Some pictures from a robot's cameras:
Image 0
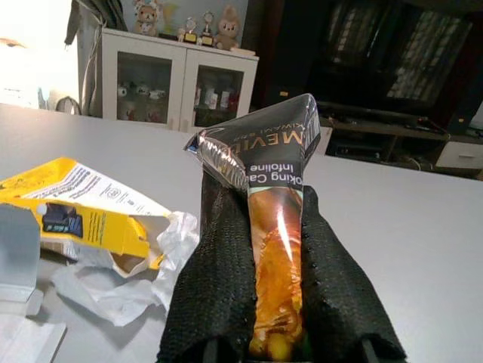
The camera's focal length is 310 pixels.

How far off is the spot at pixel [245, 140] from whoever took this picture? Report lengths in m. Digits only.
0.092

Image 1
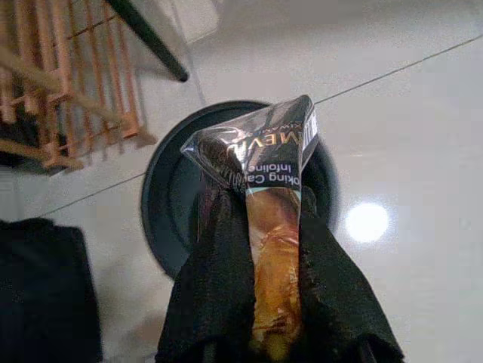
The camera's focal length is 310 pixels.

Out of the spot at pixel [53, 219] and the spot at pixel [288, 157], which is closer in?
spot at pixel [288, 157]

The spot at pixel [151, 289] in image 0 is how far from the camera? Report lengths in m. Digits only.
0.243

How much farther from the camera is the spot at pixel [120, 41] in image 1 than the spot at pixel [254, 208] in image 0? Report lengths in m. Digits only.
0.617

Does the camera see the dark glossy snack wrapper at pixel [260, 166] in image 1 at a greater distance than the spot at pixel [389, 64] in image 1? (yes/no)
No

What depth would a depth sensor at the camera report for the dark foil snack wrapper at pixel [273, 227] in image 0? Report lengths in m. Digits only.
0.068

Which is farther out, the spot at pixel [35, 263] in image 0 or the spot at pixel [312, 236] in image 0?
spot at pixel [35, 263] in image 0

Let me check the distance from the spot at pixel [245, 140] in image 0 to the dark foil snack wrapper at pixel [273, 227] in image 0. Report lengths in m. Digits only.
0.034

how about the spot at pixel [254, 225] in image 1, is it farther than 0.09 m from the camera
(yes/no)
No

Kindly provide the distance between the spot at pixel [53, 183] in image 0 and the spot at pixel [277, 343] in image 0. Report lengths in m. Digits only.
0.344

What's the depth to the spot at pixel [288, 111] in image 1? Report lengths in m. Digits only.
0.095

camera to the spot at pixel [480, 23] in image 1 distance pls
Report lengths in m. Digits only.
0.541

